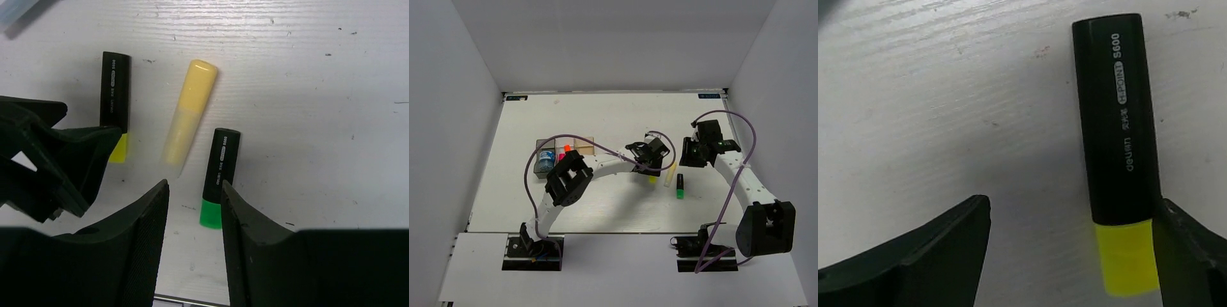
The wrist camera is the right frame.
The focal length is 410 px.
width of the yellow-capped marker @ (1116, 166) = 2.5 cm
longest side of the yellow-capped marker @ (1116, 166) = 10.4 cm
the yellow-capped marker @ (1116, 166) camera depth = 14.4 cm
